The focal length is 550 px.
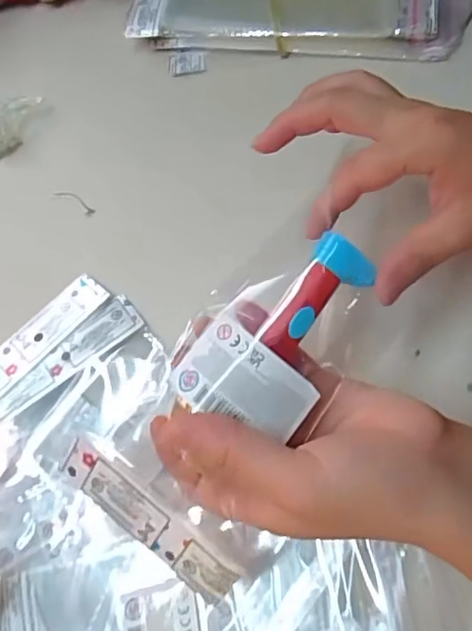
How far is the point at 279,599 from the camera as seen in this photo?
31.2cm

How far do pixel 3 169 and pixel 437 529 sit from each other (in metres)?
0.389

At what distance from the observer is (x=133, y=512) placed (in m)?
0.283

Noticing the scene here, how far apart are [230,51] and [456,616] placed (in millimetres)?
402

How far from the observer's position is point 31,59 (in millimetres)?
447

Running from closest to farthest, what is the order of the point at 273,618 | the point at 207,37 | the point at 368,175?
the point at 368,175, the point at 273,618, the point at 207,37

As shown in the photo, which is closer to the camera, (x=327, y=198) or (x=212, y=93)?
(x=327, y=198)

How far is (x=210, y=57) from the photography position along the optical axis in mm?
423

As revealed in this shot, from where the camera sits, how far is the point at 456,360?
1.066ft

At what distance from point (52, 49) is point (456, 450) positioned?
0.424m

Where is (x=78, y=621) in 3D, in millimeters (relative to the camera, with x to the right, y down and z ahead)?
(-78, 154, 331)

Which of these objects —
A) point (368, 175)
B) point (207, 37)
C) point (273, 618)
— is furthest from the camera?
point (207, 37)

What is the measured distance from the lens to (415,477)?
0.230 metres

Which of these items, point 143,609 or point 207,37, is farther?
point 207,37

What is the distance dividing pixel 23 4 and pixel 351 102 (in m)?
0.361

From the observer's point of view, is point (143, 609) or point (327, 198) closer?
point (327, 198)

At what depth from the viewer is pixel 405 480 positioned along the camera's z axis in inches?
9.02

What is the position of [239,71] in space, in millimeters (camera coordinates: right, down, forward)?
(4, -200, 422)

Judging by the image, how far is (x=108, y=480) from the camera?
28.2cm

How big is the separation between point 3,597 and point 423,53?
1.433 feet

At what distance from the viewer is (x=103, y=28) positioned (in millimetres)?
447

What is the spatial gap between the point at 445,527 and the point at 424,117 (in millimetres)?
181

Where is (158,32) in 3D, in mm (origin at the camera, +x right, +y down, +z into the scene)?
(-62, -230, 420)
